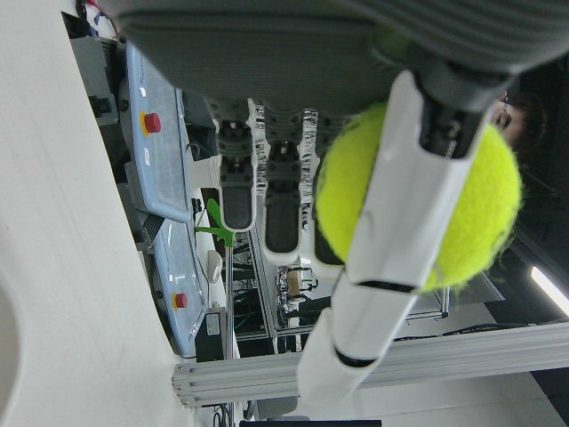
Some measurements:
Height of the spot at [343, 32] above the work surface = 25 centimeters.
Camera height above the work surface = 24 centimeters.
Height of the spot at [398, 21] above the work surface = 26 centimeters.
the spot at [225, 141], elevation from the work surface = 21 centimeters.
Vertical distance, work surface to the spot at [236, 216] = 20 centimeters.
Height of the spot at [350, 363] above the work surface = 25 centimeters.
